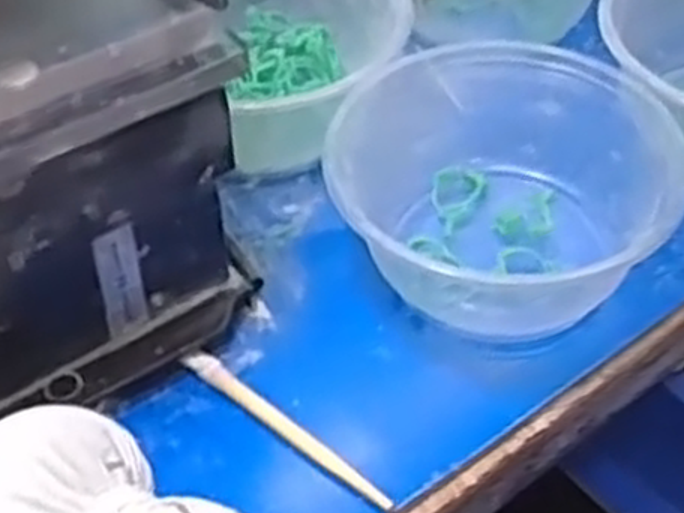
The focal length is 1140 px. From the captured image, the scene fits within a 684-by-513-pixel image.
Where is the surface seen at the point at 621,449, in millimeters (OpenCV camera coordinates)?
(134, 92, 538)

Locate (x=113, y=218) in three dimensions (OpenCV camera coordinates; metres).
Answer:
(-0.075, -0.013, 0.382)

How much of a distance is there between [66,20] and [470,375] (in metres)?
0.195

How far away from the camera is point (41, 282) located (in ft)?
1.256

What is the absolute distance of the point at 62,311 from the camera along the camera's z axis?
0.399m

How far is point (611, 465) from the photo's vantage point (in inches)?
21.48

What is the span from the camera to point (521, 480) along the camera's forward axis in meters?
0.441

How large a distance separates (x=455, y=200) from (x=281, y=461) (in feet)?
0.458

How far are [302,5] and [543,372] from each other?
8.72 inches

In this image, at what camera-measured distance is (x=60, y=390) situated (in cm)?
41.1

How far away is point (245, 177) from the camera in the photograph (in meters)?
0.500

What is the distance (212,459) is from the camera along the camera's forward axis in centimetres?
40.6

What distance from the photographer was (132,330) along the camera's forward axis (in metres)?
0.426

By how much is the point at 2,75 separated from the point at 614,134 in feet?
0.809

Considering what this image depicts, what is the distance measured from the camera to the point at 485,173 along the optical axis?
484 mm

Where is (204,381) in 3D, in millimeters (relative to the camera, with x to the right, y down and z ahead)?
(-50, 46, 426)

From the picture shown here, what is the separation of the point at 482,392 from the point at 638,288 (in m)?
0.084
